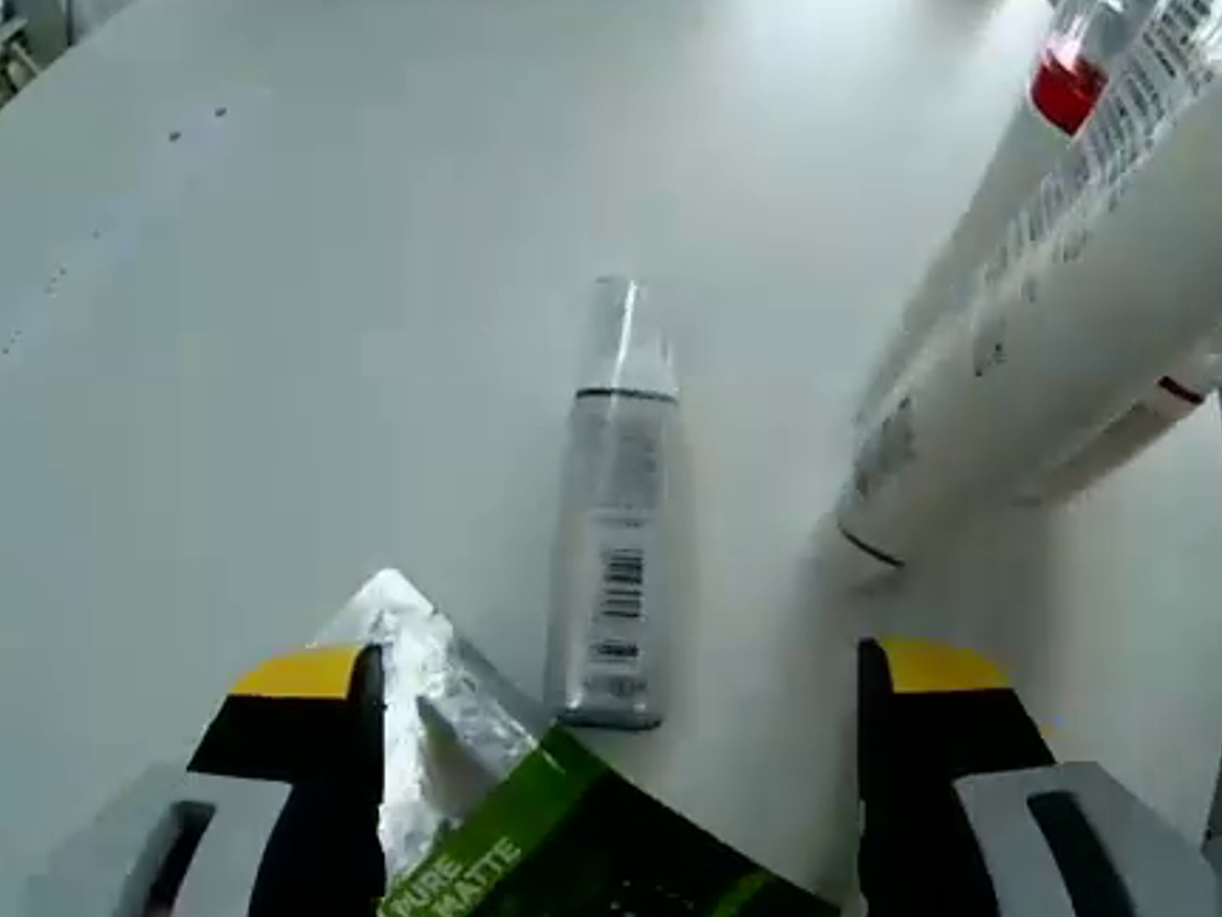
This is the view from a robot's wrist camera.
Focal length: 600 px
Estimate the bottle near (615, 553)'s real width, not how big it looks in the image. (Unit: meters)
Answer: 0.025 metres
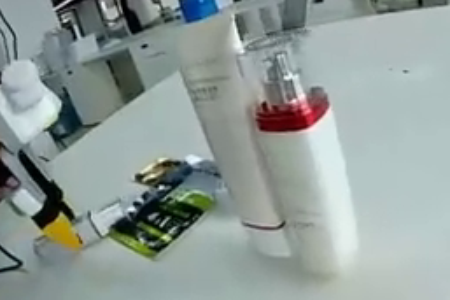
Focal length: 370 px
Estimate the small bottle near (303, 153)'s real width, not how big it looks in the image. (Unit: meters)
Answer: 0.045 metres
